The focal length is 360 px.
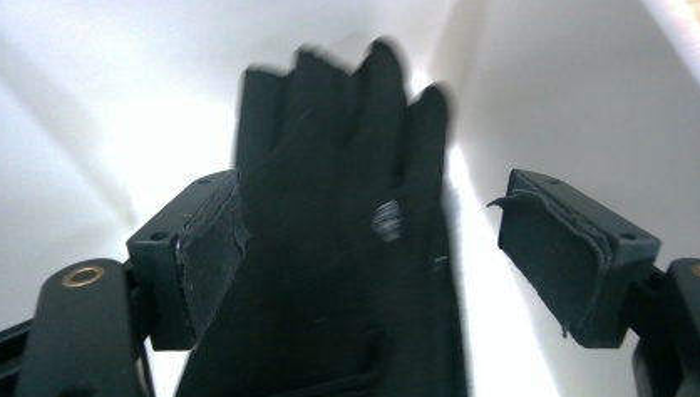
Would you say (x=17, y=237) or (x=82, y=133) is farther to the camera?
(x=82, y=133)

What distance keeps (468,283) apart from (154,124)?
210 millimetres

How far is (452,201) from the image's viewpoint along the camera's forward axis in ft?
0.738

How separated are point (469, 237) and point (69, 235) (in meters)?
0.225

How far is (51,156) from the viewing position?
206 millimetres

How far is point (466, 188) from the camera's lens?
23.0 cm

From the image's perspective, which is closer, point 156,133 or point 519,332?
point 519,332

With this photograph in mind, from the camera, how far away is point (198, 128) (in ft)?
0.738

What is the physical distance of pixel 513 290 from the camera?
0.684 ft

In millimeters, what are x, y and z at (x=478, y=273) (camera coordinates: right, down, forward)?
(74, 44, 210)

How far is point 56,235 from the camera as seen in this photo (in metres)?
0.192

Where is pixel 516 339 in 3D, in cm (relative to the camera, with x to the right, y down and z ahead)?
(9.2, 7.8, 19.9)

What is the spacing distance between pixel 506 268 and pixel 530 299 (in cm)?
2.1

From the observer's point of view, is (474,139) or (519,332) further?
(474,139)

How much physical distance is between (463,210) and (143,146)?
0.198 metres

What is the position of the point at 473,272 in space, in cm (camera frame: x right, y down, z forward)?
(7.1, 4.3, 21.0)

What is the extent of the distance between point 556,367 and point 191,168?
0.234m

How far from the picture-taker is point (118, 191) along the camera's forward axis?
8.10 inches

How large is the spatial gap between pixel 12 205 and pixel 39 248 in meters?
0.031

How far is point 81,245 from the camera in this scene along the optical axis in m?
0.192

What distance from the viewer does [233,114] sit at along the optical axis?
231 mm
